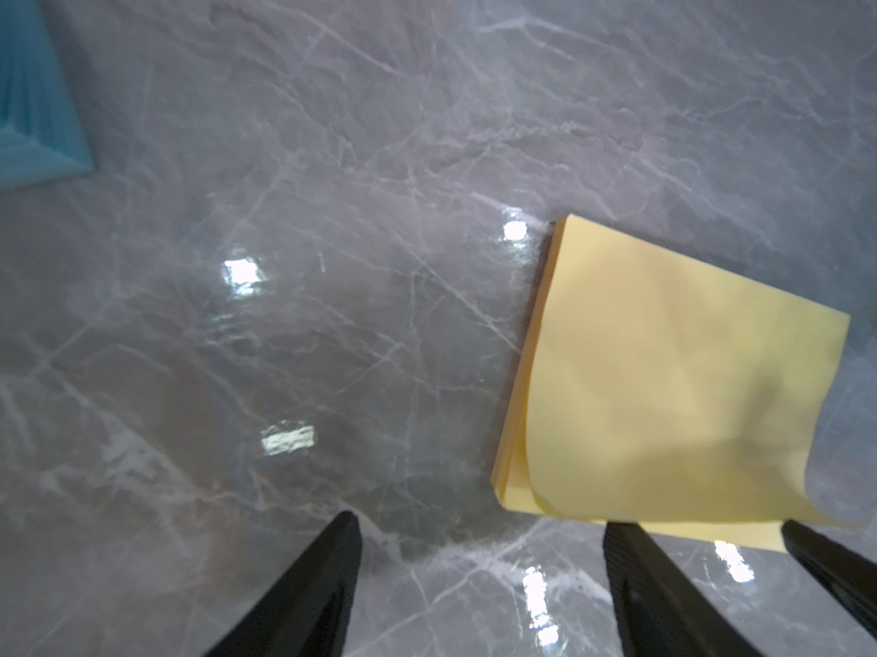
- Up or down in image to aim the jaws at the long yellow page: Up.
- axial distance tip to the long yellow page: 3 centimeters.
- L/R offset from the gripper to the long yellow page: Right by 6 centimeters.
